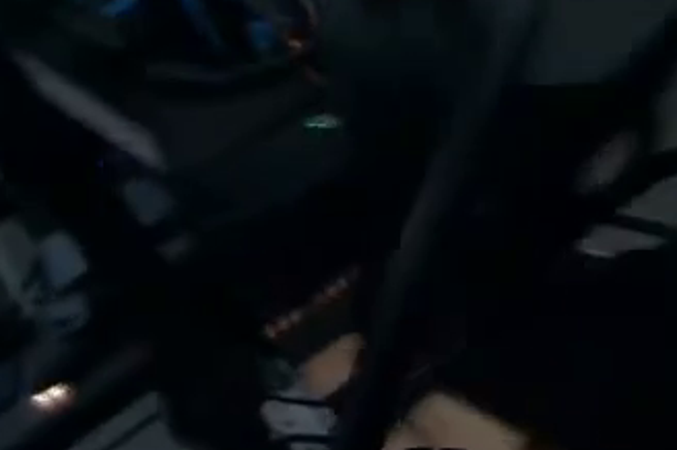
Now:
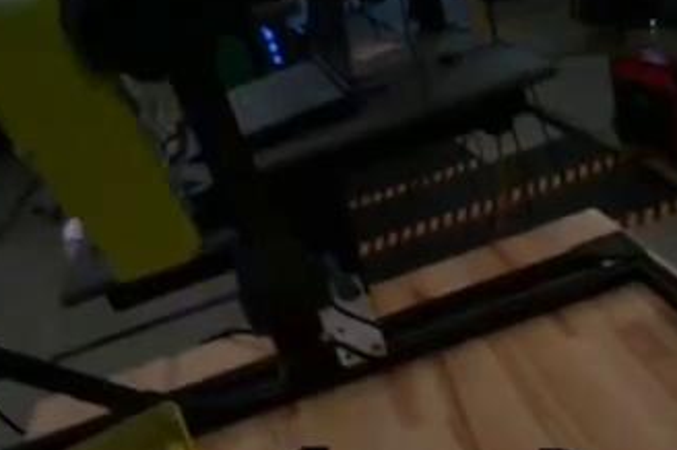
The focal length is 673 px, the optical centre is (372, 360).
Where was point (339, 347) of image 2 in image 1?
[294, 442]
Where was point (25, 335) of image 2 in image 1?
out of view
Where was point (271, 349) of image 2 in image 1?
out of view
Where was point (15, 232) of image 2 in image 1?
out of view
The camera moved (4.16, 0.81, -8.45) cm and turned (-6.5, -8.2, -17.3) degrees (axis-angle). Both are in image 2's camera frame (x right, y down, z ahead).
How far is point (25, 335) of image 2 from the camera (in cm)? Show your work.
In image 1: out of view, so can't triangulate
Depth by eye ≈ 308.8 cm
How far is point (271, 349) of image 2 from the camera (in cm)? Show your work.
In image 1: out of view, so can't triangulate
Depth by eye ≈ 80.6 cm
